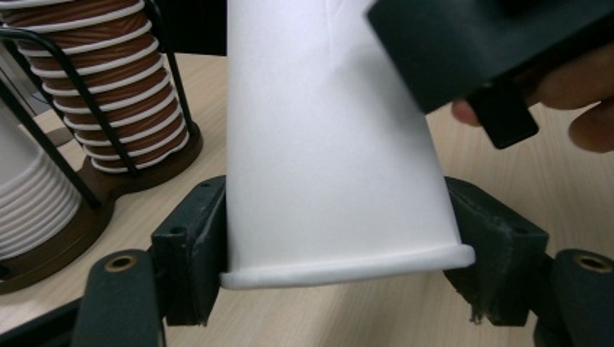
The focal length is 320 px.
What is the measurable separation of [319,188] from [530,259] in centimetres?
4.3

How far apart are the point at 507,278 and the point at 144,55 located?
9.99 inches

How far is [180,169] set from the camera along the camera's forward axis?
0.279 meters

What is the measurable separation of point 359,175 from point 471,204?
3.1 cm

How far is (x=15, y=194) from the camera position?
0.608 feet

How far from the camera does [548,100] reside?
0.124m

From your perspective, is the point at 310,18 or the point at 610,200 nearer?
the point at 310,18

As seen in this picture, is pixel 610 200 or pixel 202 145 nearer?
pixel 610 200

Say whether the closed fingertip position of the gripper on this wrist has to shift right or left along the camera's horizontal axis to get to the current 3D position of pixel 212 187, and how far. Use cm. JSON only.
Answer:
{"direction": "left", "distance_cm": 3.6}

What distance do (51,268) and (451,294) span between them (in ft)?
0.818

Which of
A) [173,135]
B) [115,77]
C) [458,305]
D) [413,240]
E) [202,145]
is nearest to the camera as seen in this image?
[413,240]

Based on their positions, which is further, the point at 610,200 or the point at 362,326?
the point at 610,200

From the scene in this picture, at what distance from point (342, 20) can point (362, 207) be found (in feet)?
0.138

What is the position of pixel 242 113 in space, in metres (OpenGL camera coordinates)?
(-0.015, 0.015, -0.076)

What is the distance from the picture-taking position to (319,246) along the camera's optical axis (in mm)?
63

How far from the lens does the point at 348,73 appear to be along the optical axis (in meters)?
0.068

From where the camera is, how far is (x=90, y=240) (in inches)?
8.85

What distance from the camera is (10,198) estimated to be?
18.4 cm

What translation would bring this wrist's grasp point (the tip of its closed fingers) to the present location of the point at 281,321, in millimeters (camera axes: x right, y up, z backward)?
(-24, -77, -65)

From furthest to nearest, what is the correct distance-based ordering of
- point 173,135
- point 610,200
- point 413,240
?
point 173,135
point 610,200
point 413,240

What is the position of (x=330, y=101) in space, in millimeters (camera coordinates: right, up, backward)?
(5, 15, -67)

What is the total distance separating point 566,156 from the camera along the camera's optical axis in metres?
0.223

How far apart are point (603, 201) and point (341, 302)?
171 millimetres

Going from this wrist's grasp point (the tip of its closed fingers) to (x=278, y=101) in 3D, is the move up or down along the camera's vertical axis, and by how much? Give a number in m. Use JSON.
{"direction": "up", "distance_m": 0.023}

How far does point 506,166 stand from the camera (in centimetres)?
22.8

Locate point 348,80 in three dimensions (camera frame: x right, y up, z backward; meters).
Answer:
(0.009, 0.020, -0.068)

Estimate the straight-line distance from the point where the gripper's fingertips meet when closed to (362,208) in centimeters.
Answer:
5.0
